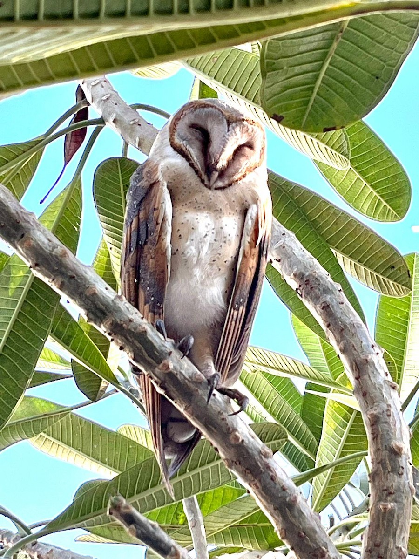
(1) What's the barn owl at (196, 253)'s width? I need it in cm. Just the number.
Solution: 12.6
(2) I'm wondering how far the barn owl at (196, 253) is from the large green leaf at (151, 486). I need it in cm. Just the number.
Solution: 20.2
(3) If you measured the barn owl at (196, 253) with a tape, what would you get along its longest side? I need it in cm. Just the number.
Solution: 34.5
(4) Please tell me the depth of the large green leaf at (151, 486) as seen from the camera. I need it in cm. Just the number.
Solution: 81.3
